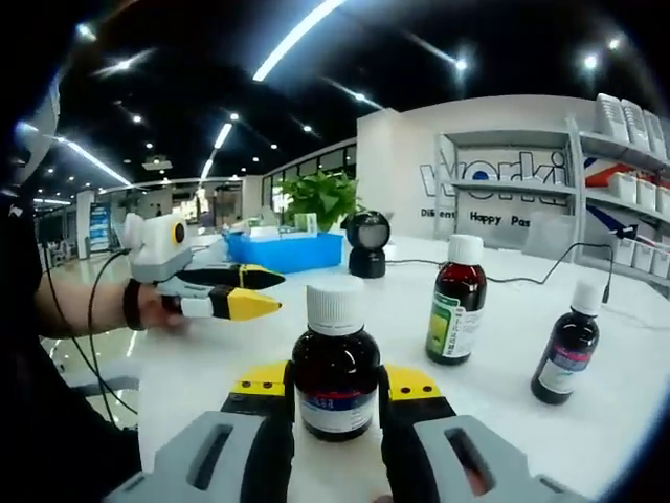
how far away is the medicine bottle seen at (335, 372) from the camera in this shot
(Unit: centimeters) about 8.7 cm
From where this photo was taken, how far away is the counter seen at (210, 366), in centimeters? about 16.6 cm
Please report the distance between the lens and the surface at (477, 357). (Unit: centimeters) about 17.7 cm
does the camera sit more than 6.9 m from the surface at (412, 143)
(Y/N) N
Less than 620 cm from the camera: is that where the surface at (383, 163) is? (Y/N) Y
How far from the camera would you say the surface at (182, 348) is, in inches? about 7.2 in
